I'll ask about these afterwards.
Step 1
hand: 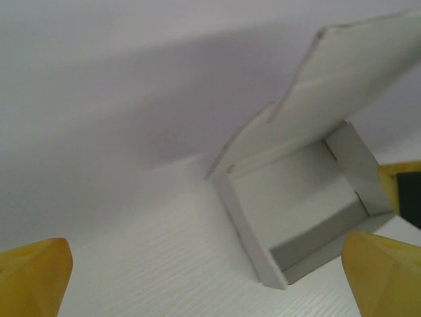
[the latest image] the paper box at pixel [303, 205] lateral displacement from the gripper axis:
Right: 4 inches
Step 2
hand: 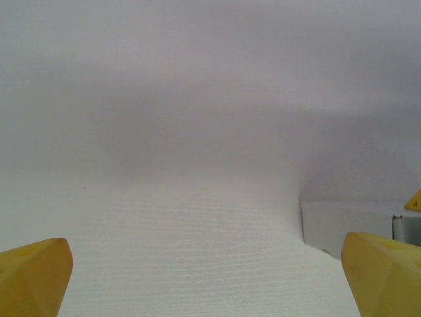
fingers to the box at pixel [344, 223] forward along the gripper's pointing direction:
4 inches
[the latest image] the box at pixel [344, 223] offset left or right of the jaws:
Right: 4 inches
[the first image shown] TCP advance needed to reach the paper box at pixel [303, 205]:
6 inches
